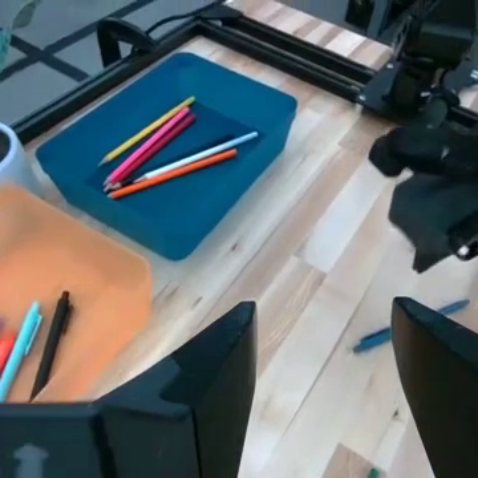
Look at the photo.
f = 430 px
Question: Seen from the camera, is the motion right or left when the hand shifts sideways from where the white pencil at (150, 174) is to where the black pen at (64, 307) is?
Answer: left

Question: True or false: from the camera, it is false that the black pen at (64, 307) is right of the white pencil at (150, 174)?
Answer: true

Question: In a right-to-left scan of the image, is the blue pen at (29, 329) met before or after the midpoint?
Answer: after

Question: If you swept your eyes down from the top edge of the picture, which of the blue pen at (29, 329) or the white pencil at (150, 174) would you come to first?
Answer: the white pencil

